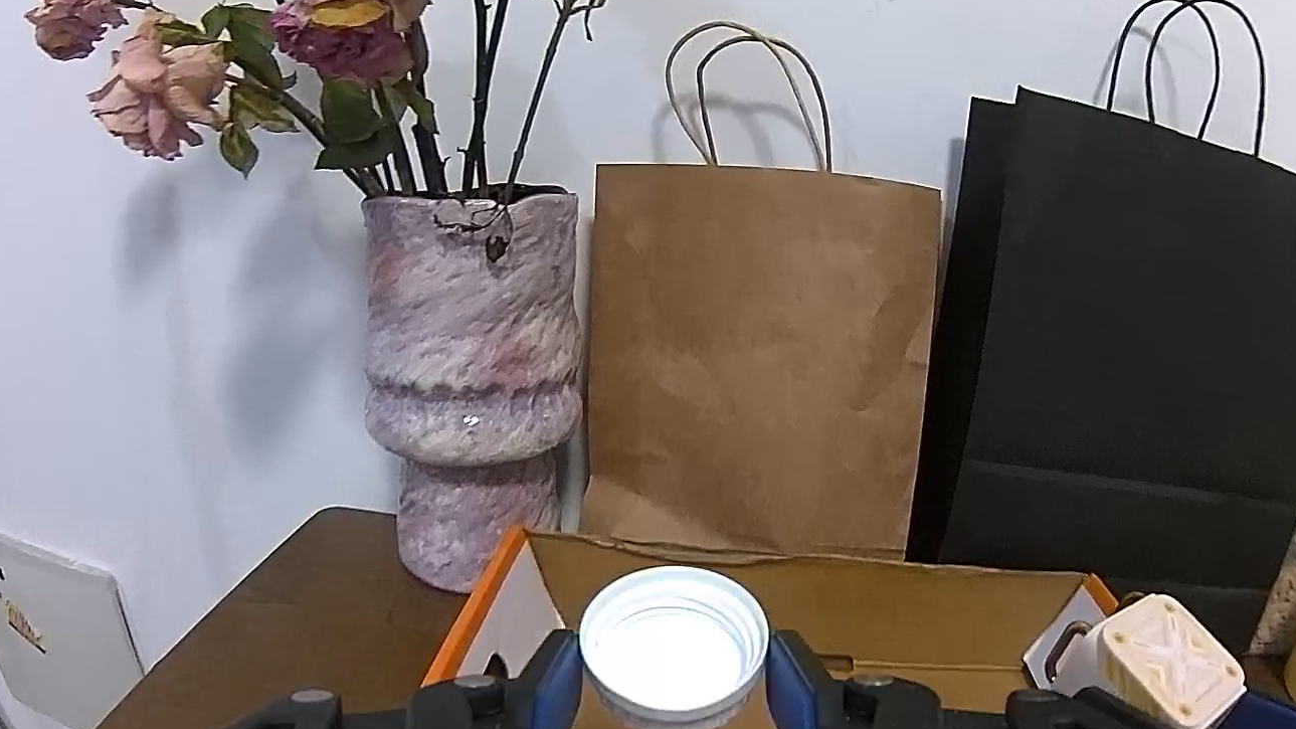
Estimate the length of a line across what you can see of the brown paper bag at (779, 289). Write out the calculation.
True size ≈ 20.5 cm
Edges: (591, 274), (933, 302)
Size in the image = √((933 - 591)² + (302 - 274)²) = 343 px
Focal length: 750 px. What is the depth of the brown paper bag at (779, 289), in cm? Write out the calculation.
Distance = focal length × true size / size in the image = 750 × 20.5 / 343 = 44.8 cm
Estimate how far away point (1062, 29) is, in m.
0.381
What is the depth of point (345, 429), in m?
0.553
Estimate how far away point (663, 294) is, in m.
0.433
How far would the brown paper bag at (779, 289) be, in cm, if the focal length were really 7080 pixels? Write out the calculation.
Distance = focal length × true size / size in the image = 7080 × 20.5 / 343 = 423.1 cm
